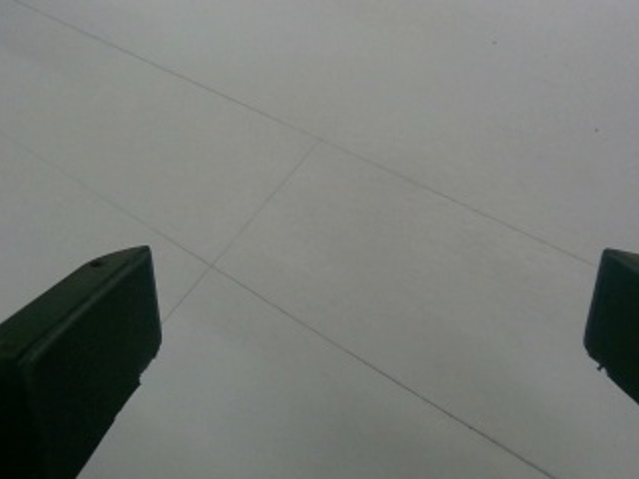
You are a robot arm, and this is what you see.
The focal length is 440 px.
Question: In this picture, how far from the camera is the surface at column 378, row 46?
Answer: 27.9 cm

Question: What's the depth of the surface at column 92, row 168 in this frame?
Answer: 24.3 cm

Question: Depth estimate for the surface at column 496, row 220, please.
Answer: 21.0 cm

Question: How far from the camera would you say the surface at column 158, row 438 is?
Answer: 17.2 cm

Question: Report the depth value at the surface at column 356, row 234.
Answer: 21.1 cm

